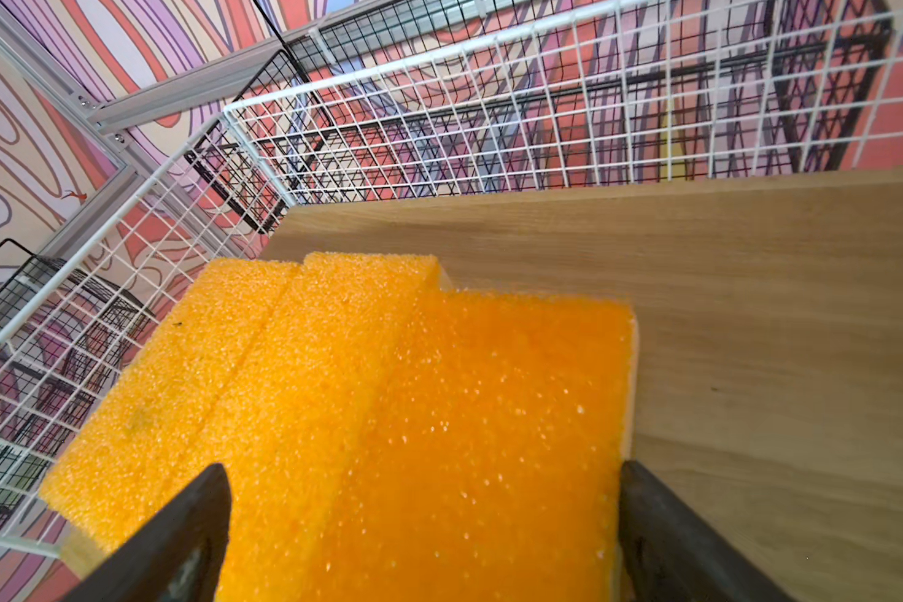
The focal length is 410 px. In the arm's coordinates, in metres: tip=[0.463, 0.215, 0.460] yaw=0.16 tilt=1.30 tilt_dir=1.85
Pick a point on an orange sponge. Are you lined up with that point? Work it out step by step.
Orange sponge: pixel (110, 482)
Going straight down, the gripper lands at: (437, 500)
Offset right in the picture ~ -0.129 m
Offset up in the picture ~ 0.021 m
Picture right, in the arm's axes = (cos(yaw), sin(yaw)) = (cos(0.16), sin(0.16)) = (0.987, 0.159)
Picture up, in the arm's axes = (-sin(yaw), cos(yaw)) = (-0.159, 0.987)
Move = offset right * picture right + offset up * picture up = -0.129 * (0.987, 0.159) + 0.021 * (-0.159, 0.987) = (-0.131, 0.000) m
Target = tip + move = (0.463, 0.215) + (-0.131, 0.000) = (0.332, 0.215) m
Distance to move = sqrt((-0.131)**2 + 0.000**2) = 0.131 m
Lined up (within 0.02 m)? 0.131 >= 0.02, so no
